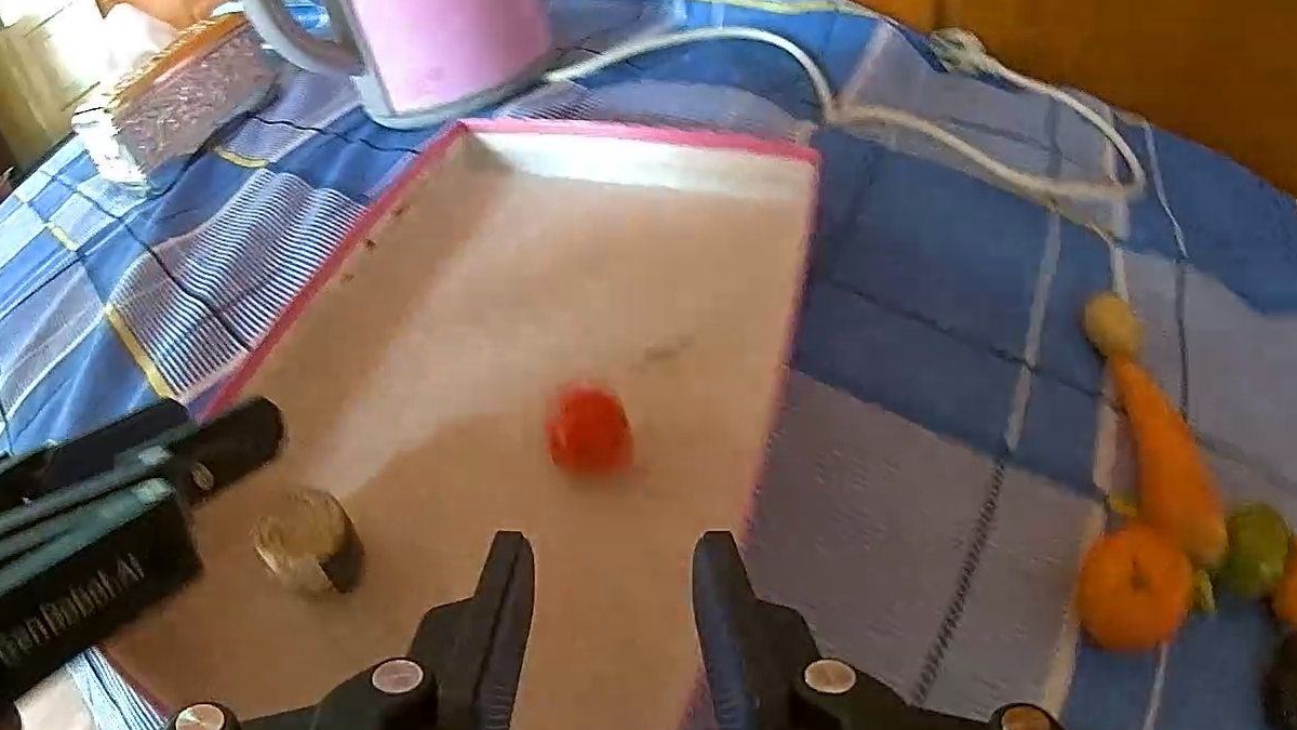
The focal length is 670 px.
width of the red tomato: 26 millimeters
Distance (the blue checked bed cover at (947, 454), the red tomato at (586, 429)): 121 millimeters
